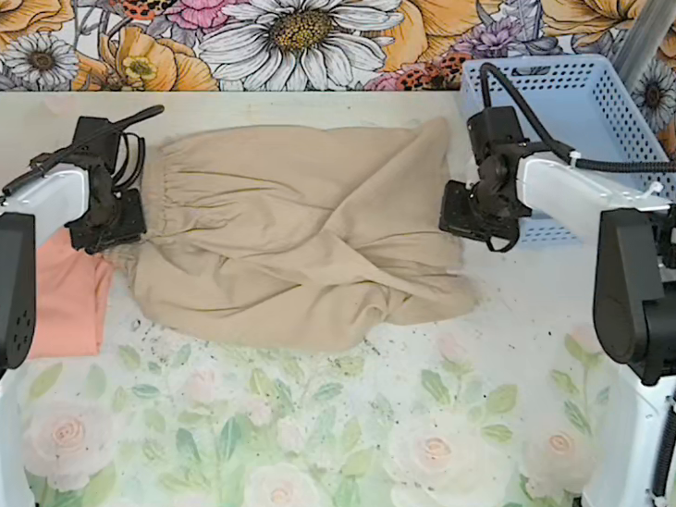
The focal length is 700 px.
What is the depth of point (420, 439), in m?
0.866
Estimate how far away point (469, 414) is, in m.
0.889
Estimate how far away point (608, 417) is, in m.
0.636
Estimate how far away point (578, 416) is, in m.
0.879
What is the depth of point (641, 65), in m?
1.184
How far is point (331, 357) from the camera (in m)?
0.931
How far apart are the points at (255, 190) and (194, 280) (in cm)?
17.5
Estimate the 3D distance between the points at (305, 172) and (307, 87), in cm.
22.9
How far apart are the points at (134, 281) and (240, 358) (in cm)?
17.8
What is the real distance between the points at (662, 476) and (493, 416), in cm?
27.2
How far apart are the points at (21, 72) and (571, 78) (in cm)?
95.8
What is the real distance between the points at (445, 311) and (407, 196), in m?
0.196
